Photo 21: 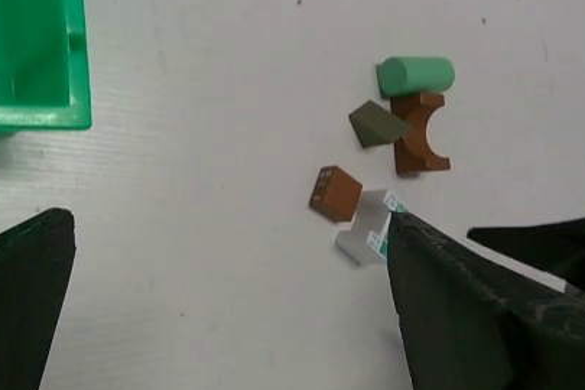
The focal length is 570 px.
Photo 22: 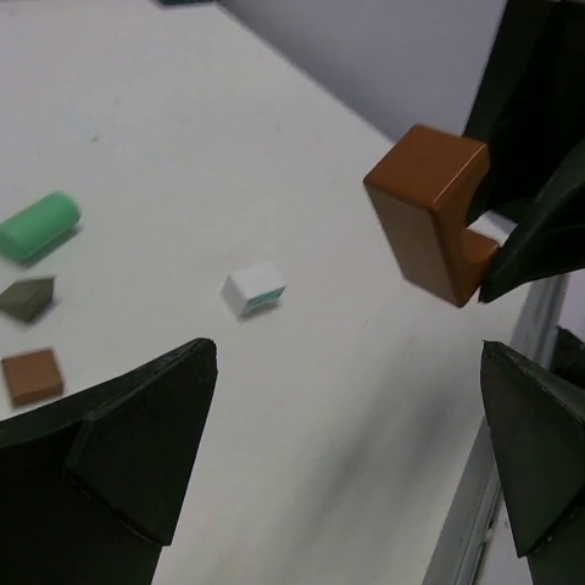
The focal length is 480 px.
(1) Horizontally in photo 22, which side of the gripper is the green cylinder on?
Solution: left
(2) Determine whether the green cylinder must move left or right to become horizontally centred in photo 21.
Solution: left
